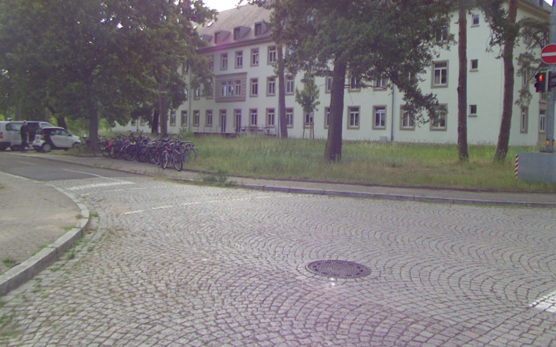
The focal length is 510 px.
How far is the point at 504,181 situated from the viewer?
15175mm

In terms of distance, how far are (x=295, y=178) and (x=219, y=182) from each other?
237 centimetres

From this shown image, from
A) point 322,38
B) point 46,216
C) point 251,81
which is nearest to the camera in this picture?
point 46,216

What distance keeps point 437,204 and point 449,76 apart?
110ft

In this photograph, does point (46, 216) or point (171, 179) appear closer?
point (46, 216)

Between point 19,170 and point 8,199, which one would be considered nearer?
point 8,199

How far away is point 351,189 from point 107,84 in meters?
16.9

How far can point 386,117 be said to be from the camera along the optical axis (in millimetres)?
47021

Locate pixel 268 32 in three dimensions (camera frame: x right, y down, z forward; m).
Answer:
(-0.36, -5.40, 19.97)

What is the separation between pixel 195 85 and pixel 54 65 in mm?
35776

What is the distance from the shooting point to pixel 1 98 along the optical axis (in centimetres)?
4386

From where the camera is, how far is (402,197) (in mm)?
13127

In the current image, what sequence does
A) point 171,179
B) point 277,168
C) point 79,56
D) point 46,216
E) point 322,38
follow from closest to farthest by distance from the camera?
point 46,216, point 322,38, point 171,179, point 277,168, point 79,56

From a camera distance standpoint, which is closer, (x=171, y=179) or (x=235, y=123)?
(x=171, y=179)

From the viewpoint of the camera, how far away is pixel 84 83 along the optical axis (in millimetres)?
25007

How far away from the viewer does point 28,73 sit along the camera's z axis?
23083 mm

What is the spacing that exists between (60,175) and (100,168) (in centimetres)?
375

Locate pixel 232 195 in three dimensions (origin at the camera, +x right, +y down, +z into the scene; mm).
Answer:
(-1071, 489, 12018)

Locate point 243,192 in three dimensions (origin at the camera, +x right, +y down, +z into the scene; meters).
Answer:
(-0.86, 0.46, 12.65)

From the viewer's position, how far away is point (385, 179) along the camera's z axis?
50.3ft

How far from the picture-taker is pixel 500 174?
58.1 feet

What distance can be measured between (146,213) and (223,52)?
5676cm

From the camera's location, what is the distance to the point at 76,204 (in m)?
10.4
